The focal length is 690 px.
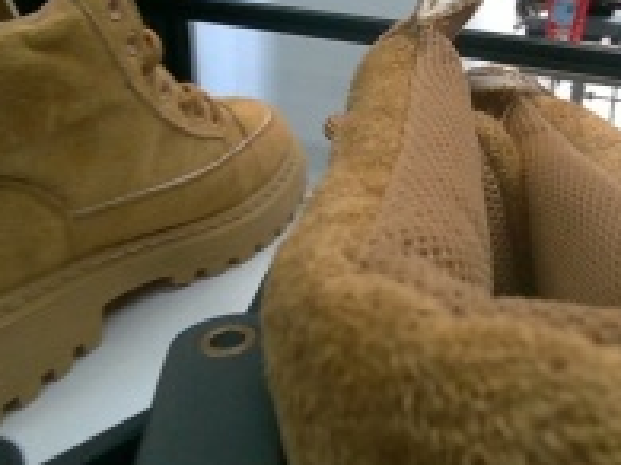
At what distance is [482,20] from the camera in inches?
60.57

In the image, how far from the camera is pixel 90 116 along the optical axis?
0.855 ft

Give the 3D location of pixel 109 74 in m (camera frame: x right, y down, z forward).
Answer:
(-0.070, -0.057, 0.262)

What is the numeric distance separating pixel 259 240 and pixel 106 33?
15.2 cm

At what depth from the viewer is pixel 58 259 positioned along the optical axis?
278 mm

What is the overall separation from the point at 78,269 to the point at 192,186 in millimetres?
61

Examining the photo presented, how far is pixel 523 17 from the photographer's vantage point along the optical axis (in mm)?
1492

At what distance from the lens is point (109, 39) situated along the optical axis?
0.848 ft

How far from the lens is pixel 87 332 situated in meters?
0.305

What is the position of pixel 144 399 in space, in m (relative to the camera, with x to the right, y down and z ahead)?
(-0.060, 0.062, 0.283)

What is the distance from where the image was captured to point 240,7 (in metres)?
1.189

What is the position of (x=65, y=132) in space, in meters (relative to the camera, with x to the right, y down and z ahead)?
(-0.081, -0.035, 0.253)

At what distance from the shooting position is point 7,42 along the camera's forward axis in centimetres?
23.0

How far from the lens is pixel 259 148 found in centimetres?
37.7
